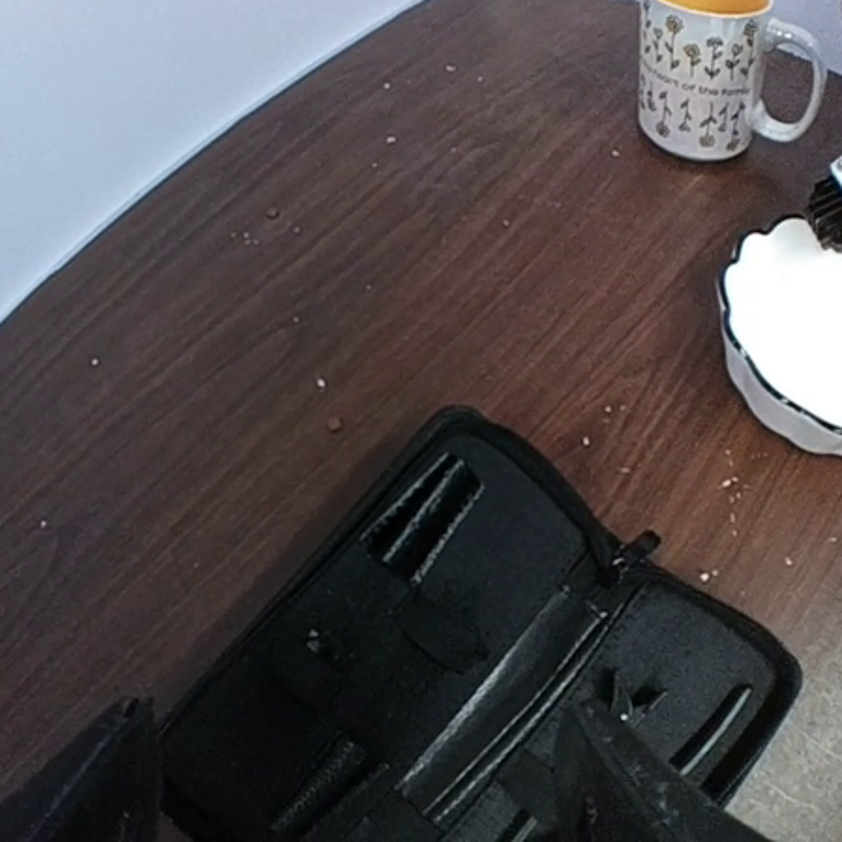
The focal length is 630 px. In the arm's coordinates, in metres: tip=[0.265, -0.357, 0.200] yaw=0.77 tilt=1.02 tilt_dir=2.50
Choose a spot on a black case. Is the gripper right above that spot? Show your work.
Black case: at (392, 702)
Going straight down, the gripper lands at: (462, 758)
Error right in the picture: about -0.027 m
Error up in the picture: about 0.025 m
Picture right, in the arm's axes = (cos(yaw), sin(yaw)) = (cos(0.77), sin(0.77)) = (0.718, 0.696)
Picture up, in the arm's axes = (-sin(yaw), cos(yaw)) = (-0.696, 0.718)
Move = error right * picture right + error up * picture up = -0.027 * (0.718, 0.696) + 0.025 * (-0.696, 0.718) = (-0.037, -0.001) m
New position = tip + move = (0.265, -0.357) + (-0.037, -0.001) = (0.228, -0.358) m
Length of the move = sqrt((-0.037)^2 + (-0.001)^2) = 0.037 m
Lined up (within 0.02 m)? 0.037 >= 0.02, so no
